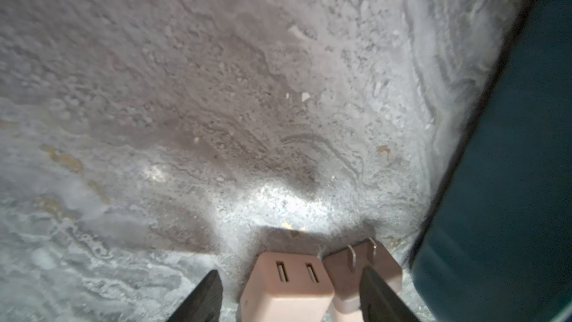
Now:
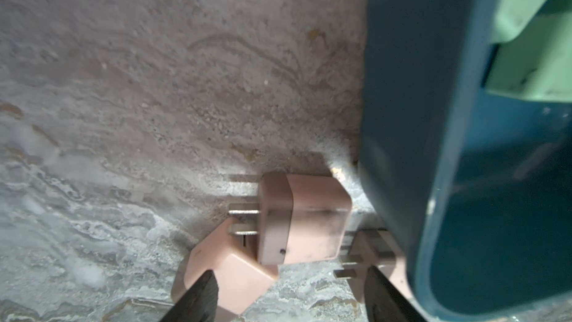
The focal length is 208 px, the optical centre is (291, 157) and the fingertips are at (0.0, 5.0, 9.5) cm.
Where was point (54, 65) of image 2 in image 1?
[143, 129]
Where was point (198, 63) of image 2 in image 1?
[284, 153]
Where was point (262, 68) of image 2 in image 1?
[334, 166]
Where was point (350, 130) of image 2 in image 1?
[380, 221]
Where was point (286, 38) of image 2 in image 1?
[361, 147]
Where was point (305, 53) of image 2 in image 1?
[370, 161]
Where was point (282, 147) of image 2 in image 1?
[325, 228]
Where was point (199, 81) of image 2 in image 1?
[279, 167]
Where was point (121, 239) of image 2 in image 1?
[134, 299]
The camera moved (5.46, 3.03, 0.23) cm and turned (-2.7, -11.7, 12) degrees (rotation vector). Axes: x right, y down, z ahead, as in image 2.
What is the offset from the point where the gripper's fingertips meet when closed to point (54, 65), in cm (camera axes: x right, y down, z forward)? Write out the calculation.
In image 1: (143, 129)
Lens distortion: small
Without the rotation = (143, 129) rotated by (2.7, 11.7, -12) degrees = (196, 147)
Shift in x = 196 - 54 = 142 px
Pixels from centre = 196 - 291 = -95 px
Depth = (focal length · move right - pixels from centre · move ahead) / shift = (208 · 5.46 - (-95) · 0.23) / 142 = (1135.68 - (-21.85)) / 142 = 1157.53 / 142 = 8.2 cm
Right of the camera ≈ -9.4 cm
Down from the camera ≈ -3.4 cm
From the fingertips = (right, down, depth) - fingertips = (-9.4, -3.4, 8.2) - (0.0, 5.0, 9.5) = (-9.4, -8.4, -1.3) cm
Is that point where the fingertips would close? no
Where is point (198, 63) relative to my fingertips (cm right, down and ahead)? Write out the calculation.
In image 1: (284, 153)
Lens distortion: small
Without the rotation = (284, 153) rotated by (2.7, 11.7, -12) degrees = (325, 140)
Shift in x = 325 - 198 = 127 px
Pixels from centre = 325 - 291 = 34 px
Depth = (focal length · move right - pixels from centre · move ahead) / shift = (208 · 5.46 - 34 · 0.23) / 127 = (1135.68 - 7.82) / 127 = 1127.86 / 127 = 8.9 cm
Right of the camera ≈ -4.0 cm
Down from the camera ≈ -3.8 cm
From the fingertips = (right, down, depth) - fingertips = (-4.0, -3.8, 8.9) - (0.0, 5.0, 9.5) = (-4.0, -8.8, -0.6) cm
Is that point where the fingertips would close? no
